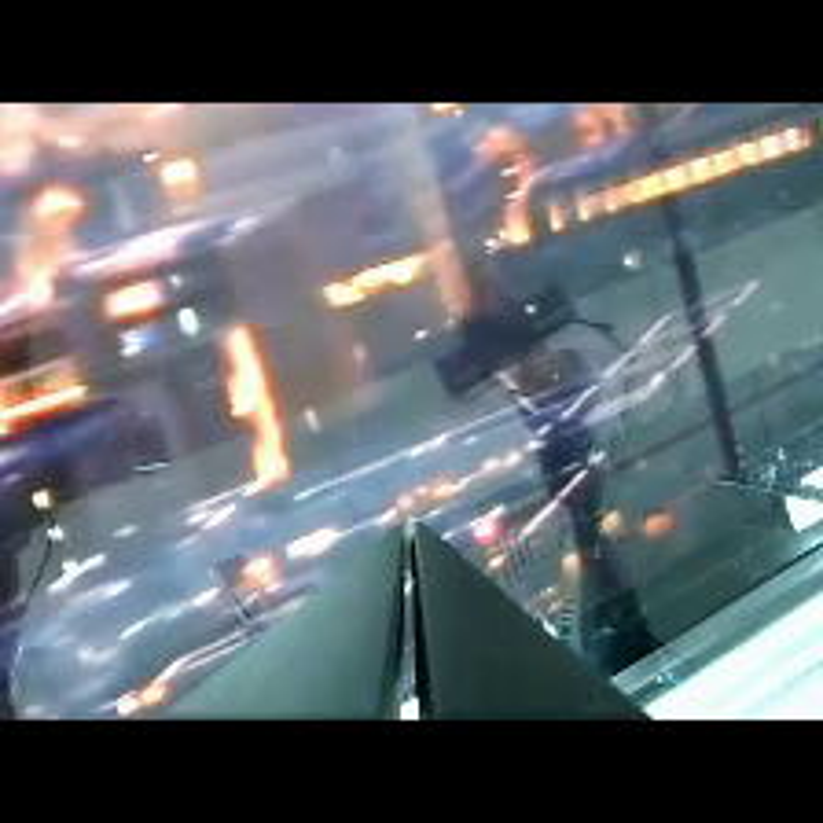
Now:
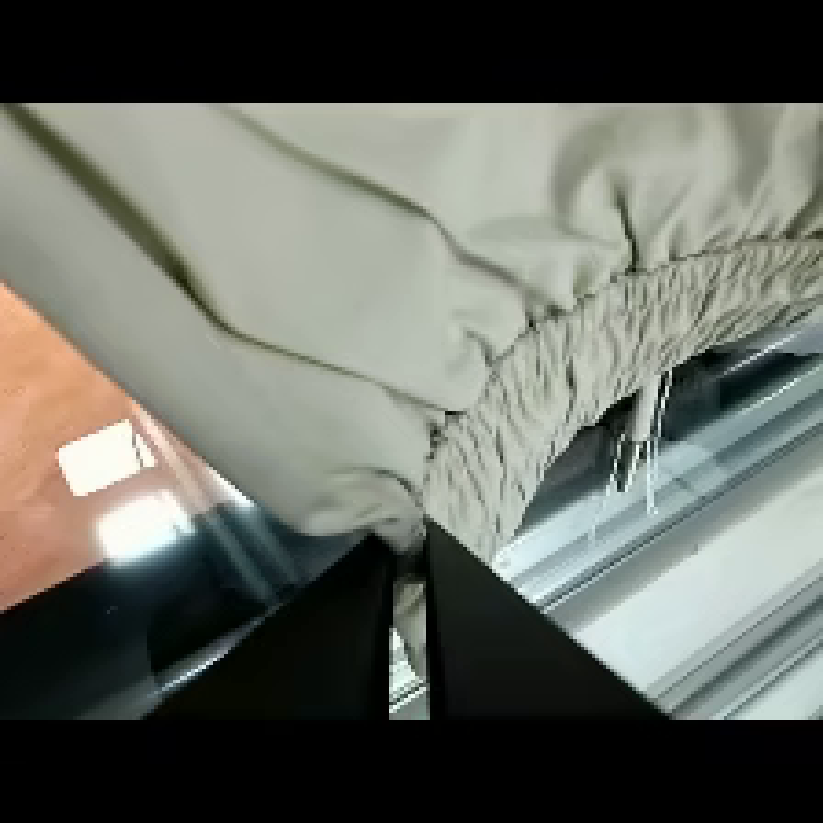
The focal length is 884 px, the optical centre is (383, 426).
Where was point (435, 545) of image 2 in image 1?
moved
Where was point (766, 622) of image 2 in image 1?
out of view
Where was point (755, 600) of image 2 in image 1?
out of view
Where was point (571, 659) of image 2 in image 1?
on the gripper
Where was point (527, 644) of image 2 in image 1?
on the gripper
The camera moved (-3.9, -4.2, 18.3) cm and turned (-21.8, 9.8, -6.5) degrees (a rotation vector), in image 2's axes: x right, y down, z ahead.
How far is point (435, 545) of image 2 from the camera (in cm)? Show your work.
Same point in image 1: it moved, so can't triangulate
Depth by eye ≈ 14.9 cm
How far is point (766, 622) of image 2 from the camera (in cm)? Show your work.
Same point in image 1: out of view, so can't triangulate
Depth by eye ≈ 38.6 cm
